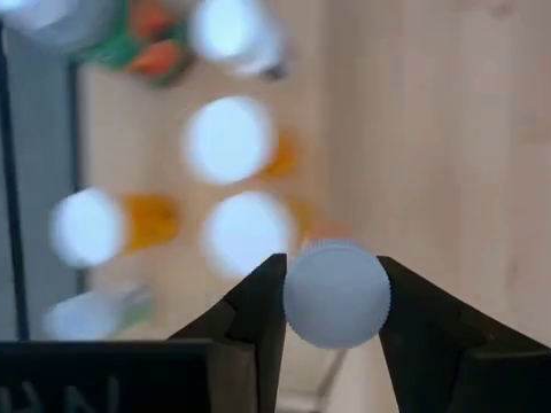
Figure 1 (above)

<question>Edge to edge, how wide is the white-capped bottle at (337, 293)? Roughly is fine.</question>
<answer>3 centimetres</answer>
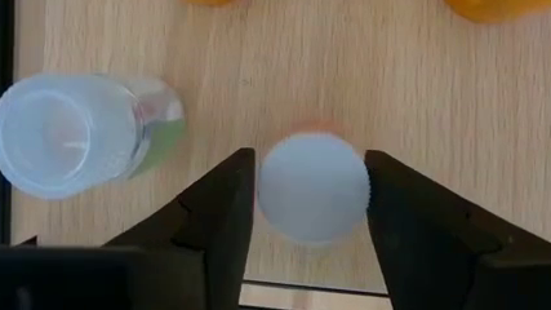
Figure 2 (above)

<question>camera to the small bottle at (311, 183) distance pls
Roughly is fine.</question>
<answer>It's about 9 centimetres away.</answer>
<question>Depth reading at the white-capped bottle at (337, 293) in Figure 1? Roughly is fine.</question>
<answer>I'd estimate 9 centimetres.</answer>
